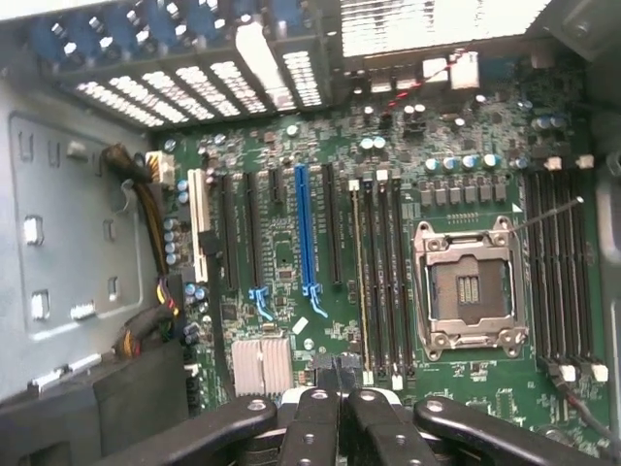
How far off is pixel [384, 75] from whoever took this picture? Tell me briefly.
From the viewpoint of this photo, pixel [384, 75] is 270 millimetres away.
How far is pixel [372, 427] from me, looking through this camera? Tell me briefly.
In this image, the depth of pixel [372, 427] is roughly 89 millimetres.
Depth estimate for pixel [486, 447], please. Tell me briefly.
The distance between the lens and pixel [486, 447] is 86 millimetres.
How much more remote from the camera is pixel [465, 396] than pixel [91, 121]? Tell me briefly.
Measured from the camera, pixel [465, 396] sits behind pixel [91, 121] by 39 millimetres.
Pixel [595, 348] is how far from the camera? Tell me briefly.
Pixel [595, 348] appears at a camera distance of 268 millimetres.
